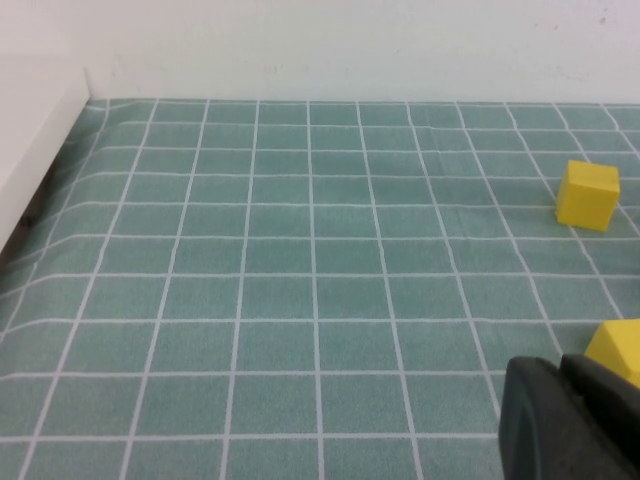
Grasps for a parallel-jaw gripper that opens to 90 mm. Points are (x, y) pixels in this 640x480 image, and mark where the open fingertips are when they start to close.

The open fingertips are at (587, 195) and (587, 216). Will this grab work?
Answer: No

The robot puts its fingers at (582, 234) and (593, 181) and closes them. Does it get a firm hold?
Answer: Yes

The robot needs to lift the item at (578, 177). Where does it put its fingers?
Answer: [[541, 197], [621, 212]]

